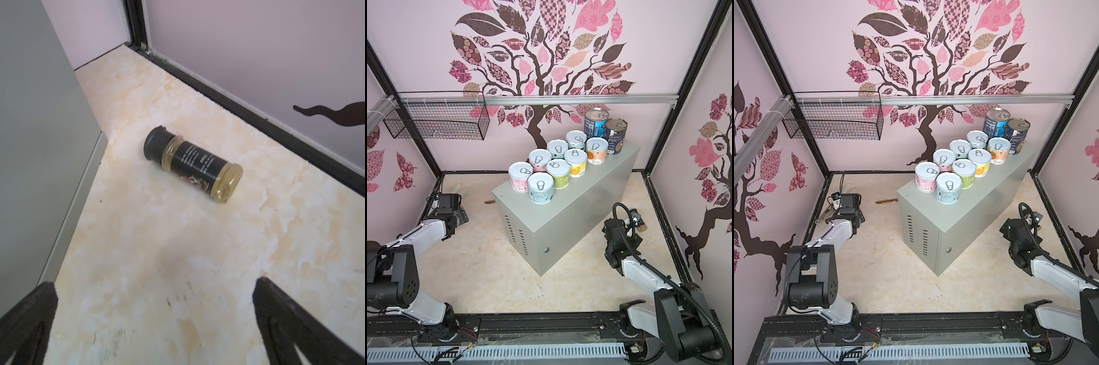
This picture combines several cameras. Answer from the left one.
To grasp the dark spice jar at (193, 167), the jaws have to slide right.
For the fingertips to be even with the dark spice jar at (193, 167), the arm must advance 125mm.
